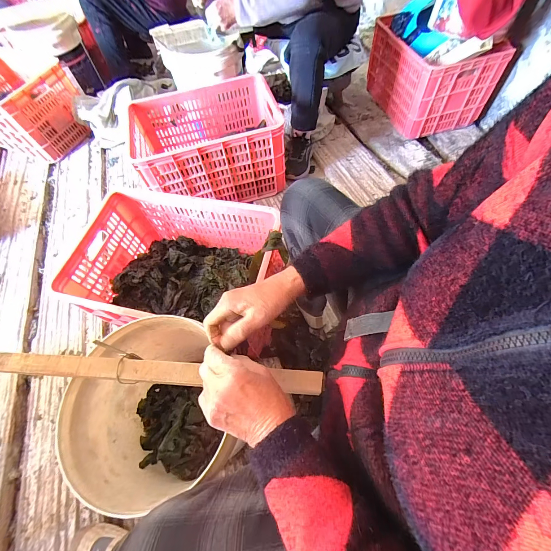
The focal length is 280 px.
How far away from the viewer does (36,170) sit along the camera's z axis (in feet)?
4.27

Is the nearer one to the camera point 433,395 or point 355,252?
point 433,395

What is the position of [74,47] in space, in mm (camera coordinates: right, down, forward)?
(-1011, -1147, 1384)

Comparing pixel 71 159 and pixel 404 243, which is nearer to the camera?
pixel 404 243

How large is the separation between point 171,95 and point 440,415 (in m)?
1.24

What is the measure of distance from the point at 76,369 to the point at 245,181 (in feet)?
2.70

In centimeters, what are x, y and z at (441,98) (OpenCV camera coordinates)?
(67.8, -72.3, 112.5)

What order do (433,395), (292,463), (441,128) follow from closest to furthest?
(433,395) < (292,463) < (441,128)

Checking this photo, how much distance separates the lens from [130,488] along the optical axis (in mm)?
475

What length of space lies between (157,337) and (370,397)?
18.83 inches

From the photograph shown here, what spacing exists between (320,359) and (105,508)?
589 millimetres

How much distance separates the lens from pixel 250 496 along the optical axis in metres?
0.35

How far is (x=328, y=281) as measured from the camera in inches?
14.77

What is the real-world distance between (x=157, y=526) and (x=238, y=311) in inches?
10.65

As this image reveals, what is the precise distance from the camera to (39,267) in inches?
41.88

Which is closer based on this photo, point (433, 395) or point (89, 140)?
point (433, 395)

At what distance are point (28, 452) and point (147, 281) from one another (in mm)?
554

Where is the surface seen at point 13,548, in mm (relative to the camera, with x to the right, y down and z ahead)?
(-636, 663, 667)

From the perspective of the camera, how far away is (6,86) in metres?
1.37

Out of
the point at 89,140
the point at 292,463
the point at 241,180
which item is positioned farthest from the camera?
the point at 89,140

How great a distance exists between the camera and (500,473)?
13.7 cm

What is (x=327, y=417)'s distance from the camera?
1.190 ft

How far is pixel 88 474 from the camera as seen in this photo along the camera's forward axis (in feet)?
1.47
